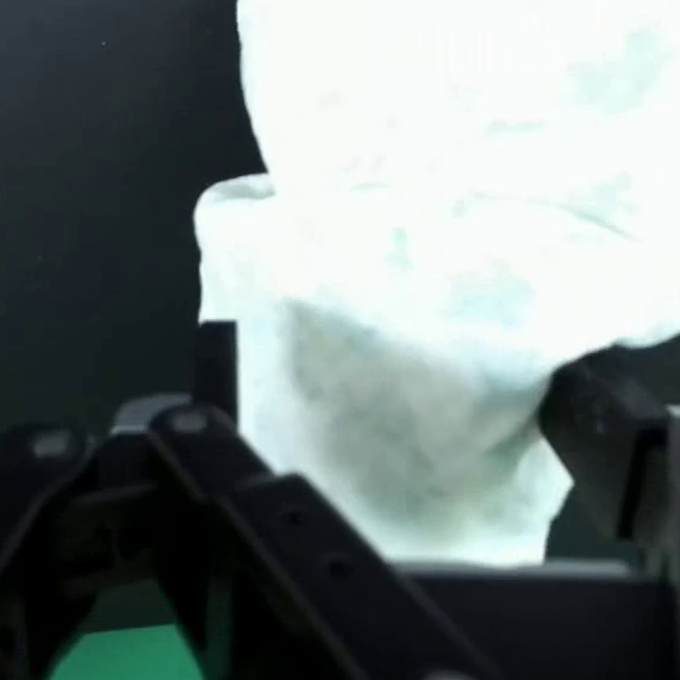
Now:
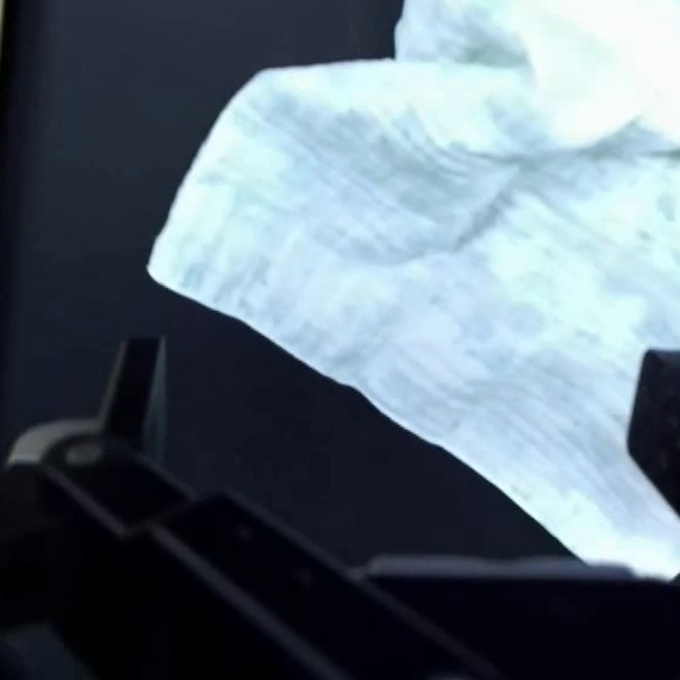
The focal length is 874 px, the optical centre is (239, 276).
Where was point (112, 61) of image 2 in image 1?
out of view
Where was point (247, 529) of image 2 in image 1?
on the gripper
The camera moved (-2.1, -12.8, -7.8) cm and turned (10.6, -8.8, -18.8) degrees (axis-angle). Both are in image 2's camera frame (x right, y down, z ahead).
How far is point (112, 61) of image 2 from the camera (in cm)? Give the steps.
Same point in image 1: out of view, so can't triangulate
Depth by eye ≈ 35.9 cm
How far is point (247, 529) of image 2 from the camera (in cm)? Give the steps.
Same point in image 1: it moves with the camera, so can't triangulate
Depth by eye ≈ 9.3 cm
